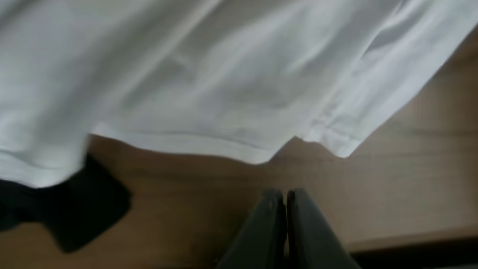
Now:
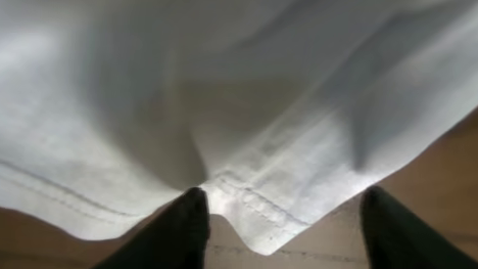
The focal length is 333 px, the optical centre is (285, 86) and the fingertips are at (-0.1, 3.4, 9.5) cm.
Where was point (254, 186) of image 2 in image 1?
[330, 125]
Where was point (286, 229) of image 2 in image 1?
[352, 143]
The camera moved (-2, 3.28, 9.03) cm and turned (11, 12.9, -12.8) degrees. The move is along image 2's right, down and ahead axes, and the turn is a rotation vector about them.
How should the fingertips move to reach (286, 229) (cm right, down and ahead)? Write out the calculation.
Same point in image 1: (352, 143)
Lens distortion: small
Corrected for the turn = (352, 143) rotated by (-11, -12.9, 12.8) degrees = (256, 216)
Disparity in x = 256 − 286 = -30 px
Pixels from centre = 256 − 285 = -29 px
Depth = (focal length × move right − pixels from centre × move ahead) ÷ disparity = (333 × (-2) − (-29) × 9.03) ÷ (-30) = (-666 − (-261.87)) ÷ (-30) = -404.13 ÷ (-30) = 13.5 cm
Right of the camera = (x − centre x) × depth ÷ focal length = (286 − 285) × 13.5 ÷ 333 = 0.0 cm
Down from the camera = (y − centre y) × depth ÷ focal length = (229 − 86) × 13.5 ÷ 333 = 5.8 cm
From the fingertips = (right, down, depth) − fingertips = (0.0, 5.8, 13.5) − (-0.1, 3.4, 9.5) = (0.1, 2.4, 4.0) cm
Between the fingers? no
